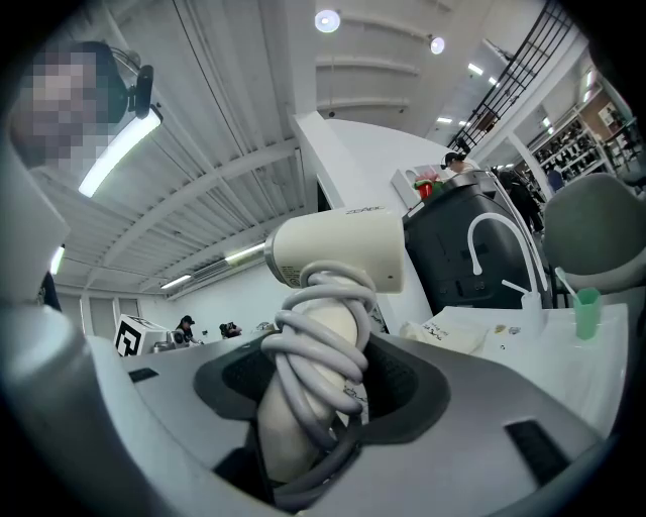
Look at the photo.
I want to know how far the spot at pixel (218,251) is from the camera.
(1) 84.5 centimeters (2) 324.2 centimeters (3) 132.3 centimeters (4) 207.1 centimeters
(2) 324.2 centimeters

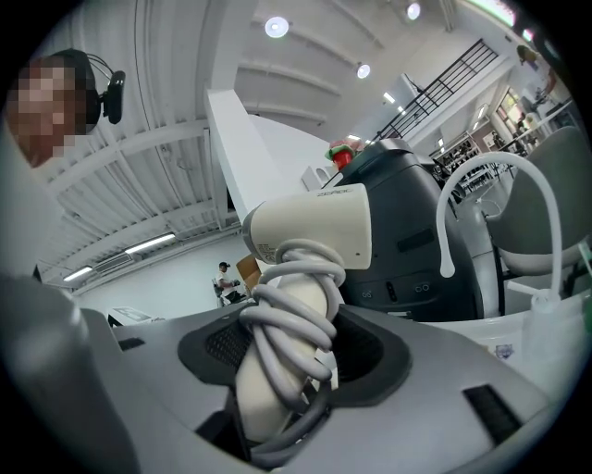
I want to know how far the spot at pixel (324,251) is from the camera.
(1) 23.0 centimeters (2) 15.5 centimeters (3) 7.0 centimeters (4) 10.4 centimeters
(4) 10.4 centimeters

